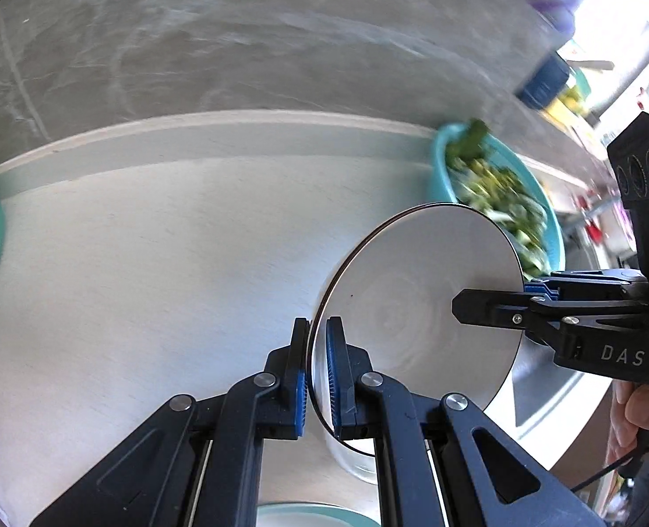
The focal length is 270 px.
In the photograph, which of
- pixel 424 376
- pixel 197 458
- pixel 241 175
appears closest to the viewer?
pixel 197 458

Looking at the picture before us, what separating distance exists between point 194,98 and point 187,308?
228 millimetres

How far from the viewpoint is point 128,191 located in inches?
10.67

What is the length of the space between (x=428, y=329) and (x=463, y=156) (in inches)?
10.80

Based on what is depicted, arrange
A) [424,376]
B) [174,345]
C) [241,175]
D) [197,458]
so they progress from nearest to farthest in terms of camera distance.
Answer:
[197,458] → [424,376] → [174,345] → [241,175]

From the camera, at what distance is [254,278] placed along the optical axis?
273 millimetres

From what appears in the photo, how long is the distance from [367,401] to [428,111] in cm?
35.8

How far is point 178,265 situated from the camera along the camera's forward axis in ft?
0.842

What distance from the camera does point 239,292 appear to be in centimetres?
26.5

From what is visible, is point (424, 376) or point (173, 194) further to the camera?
point (173, 194)

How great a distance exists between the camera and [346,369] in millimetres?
85

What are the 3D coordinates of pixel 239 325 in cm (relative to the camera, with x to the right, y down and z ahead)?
(-8.3, 6.1, 25.3)

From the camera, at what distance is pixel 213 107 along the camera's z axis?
0.253 meters

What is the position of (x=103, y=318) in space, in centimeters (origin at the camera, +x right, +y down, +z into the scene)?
(-23.6, 5.8, 21.6)

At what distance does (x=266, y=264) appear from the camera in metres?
0.282

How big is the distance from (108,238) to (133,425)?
0.211 metres

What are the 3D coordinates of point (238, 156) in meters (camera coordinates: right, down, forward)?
(-0.110, -0.137, 0.316)

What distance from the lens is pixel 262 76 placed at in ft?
0.761

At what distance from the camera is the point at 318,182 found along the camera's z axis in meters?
0.334

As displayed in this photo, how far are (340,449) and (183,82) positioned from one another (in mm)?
412

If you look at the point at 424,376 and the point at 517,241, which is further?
the point at 517,241
